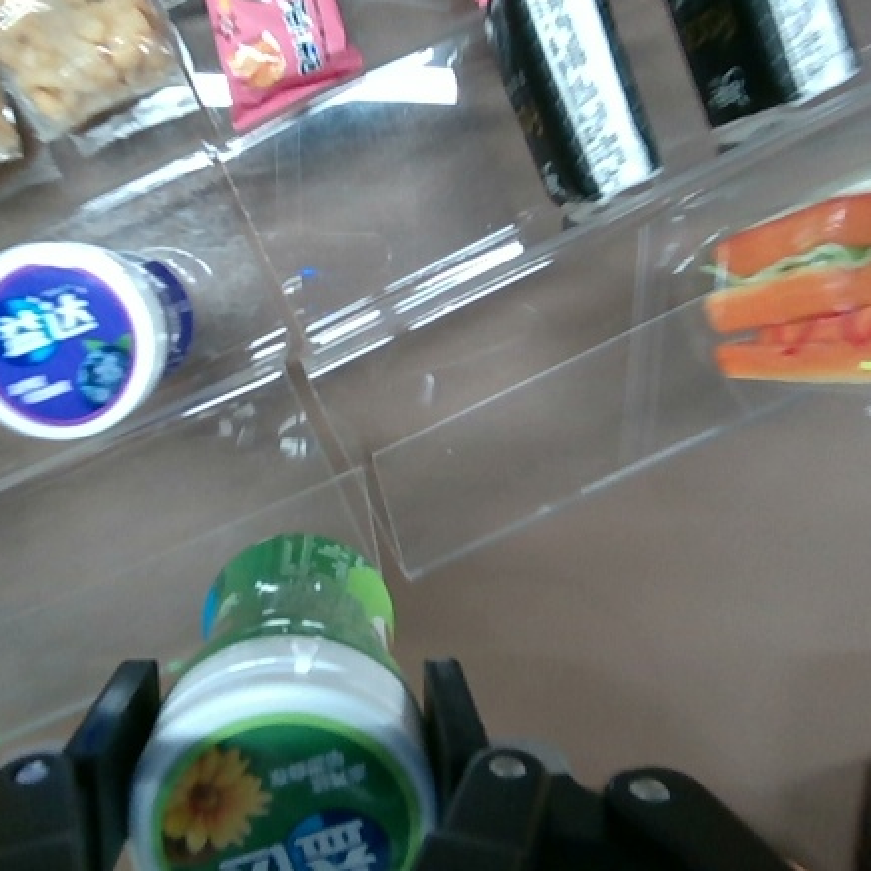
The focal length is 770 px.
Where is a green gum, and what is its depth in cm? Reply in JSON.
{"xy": [291, 746], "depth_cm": 12.5}
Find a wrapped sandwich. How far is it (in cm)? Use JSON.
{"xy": [854, 287], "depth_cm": 18.9}
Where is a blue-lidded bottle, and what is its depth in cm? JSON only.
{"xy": [62, 339], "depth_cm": 21.0}
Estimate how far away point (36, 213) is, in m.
0.358
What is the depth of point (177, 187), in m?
0.357
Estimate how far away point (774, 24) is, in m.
0.224
